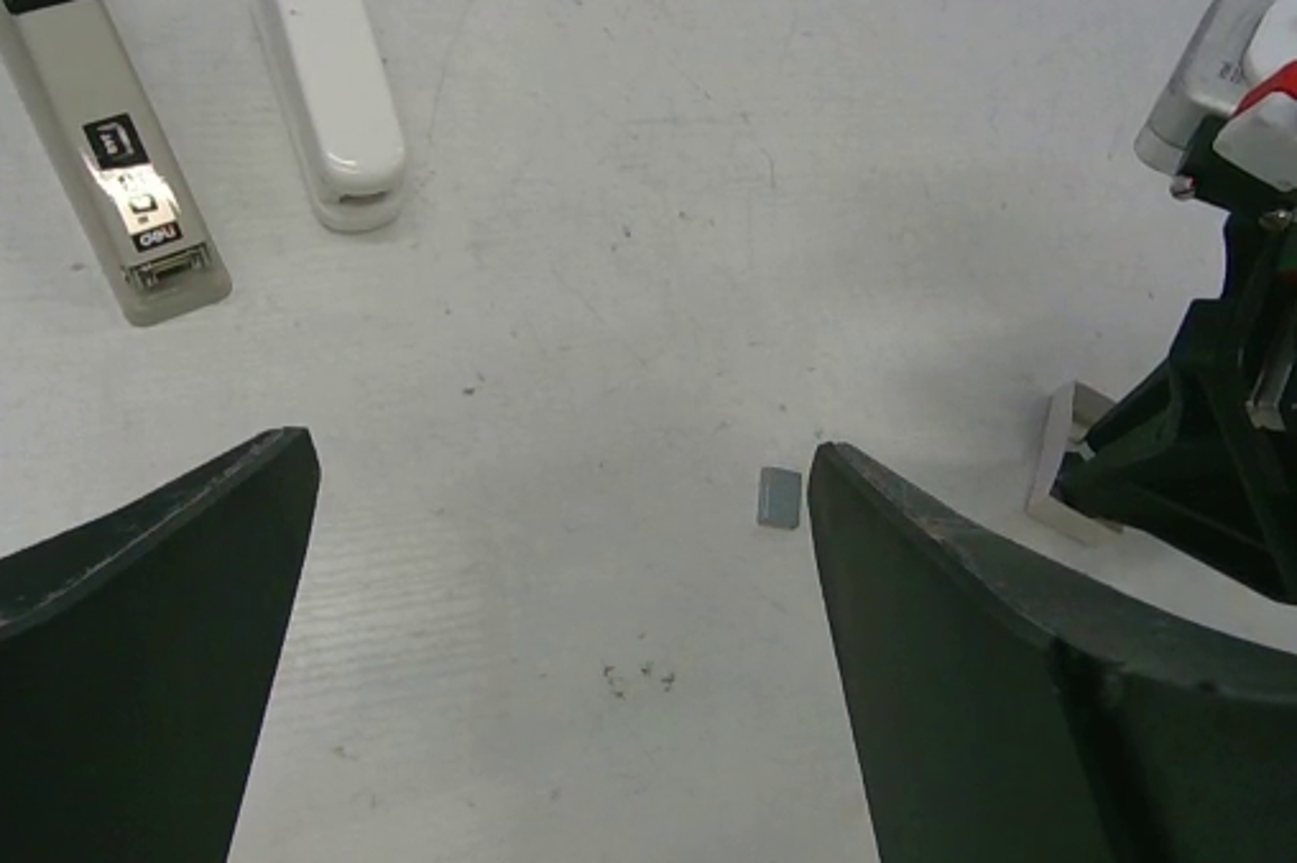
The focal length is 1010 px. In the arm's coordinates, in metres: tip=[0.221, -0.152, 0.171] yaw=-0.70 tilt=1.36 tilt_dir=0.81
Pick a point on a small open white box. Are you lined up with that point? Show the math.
Small open white box: at (1065, 460)
Where the gripper would land if lowered vertically: (431, 644)
Gap right in the picture ≈ 0.216 m
Gap up in the picture ≈ 0.074 m
Picture right, in the arm's axes = (cos(yaw), sin(yaw)) = (cos(-0.70), sin(-0.70)) = (0.765, -0.644)
Picture up, in the arm's axes = (-sin(yaw), cos(yaw)) = (0.644, 0.765)
Move = gap right · picture right + gap up · picture up = 0.216 · (0.765, -0.644) + 0.074 · (0.644, 0.765) = (0.213, -0.082) m
Target = tip + move = (0.221, -0.152) + (0.213, -0.082) = (0.434, -0.234) m
Length of the move = √(0.213² + (-0.082)²) = 0.228 m
Lined up (within 0.02 m)? 0.228 ≥ 0.02, so no
